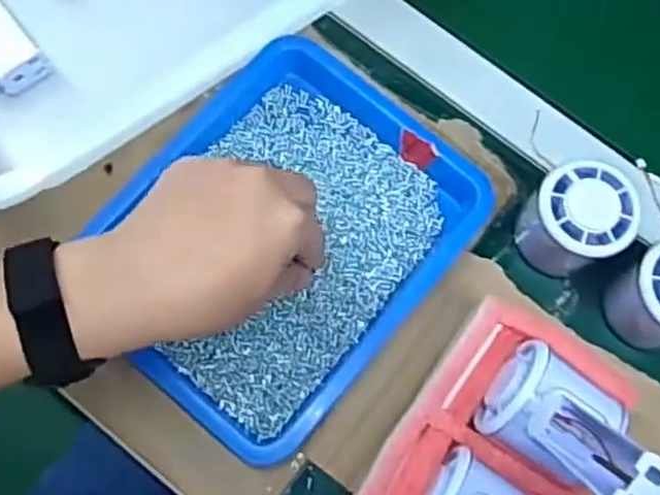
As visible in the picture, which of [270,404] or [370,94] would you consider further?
[370,94]

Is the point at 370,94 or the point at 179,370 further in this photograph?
the point at 370,94

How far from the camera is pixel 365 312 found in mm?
435

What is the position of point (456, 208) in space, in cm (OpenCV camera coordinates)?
(7.8, -2.4, 46.5)

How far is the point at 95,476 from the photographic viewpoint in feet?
1.864

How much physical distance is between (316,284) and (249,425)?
0.091 metres

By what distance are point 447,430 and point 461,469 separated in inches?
1.16

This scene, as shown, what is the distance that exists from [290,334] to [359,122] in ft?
0.480

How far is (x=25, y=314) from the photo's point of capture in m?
0.315

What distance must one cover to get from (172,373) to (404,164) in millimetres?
193

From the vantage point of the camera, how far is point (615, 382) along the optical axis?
400mm

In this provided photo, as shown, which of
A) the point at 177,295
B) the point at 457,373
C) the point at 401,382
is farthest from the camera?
the point at 401,382

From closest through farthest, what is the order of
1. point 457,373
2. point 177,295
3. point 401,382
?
1. point 177,295
2. point 457,373
3. point 401,382

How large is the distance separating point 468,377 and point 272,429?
112mm

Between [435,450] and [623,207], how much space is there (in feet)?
0.566

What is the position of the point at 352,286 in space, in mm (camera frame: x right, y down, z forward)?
(13, 23, 442)

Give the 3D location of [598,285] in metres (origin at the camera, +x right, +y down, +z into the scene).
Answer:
(0.167, 0.023, 0.466)

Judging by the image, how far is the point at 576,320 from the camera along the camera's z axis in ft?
1.522

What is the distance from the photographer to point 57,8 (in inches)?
19.70

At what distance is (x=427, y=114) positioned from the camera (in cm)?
50.1

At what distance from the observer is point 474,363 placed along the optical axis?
404 millimetres

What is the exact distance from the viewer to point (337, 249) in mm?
452
